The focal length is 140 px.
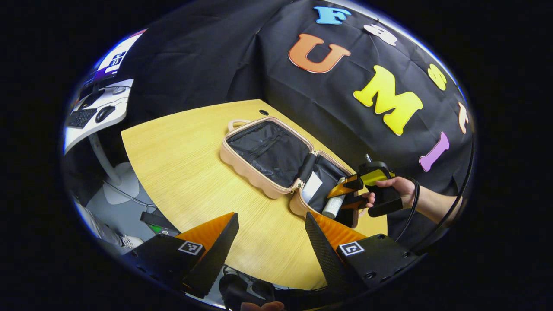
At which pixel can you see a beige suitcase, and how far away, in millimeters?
(242, 162), 280 millimeters

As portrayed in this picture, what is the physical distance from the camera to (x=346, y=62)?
1.446 ft

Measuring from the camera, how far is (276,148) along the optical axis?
399 mm

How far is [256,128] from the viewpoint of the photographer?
0.416 metres

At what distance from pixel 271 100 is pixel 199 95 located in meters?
0.424

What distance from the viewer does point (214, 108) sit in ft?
1.447

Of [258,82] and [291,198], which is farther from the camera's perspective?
[258,82]

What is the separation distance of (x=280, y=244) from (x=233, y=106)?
56.4 centimetres

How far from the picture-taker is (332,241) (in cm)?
8.1

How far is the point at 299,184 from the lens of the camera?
1.005 ft

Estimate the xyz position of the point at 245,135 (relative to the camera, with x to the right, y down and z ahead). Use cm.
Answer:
(-8.3, -6.7, 36.2)

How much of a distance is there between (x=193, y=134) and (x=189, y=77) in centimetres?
49.0

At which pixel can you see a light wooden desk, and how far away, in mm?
(181, 172), 234 mm

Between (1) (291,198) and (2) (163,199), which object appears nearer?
(2) (163,199)

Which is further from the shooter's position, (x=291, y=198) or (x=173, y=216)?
(x=291, y=198)

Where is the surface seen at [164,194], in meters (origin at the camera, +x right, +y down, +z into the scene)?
(-0.208, 0.080, 0.184)

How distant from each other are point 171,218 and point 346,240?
25.8 centimetres

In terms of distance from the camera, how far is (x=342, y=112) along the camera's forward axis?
592mm

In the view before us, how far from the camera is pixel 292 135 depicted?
50.1cm
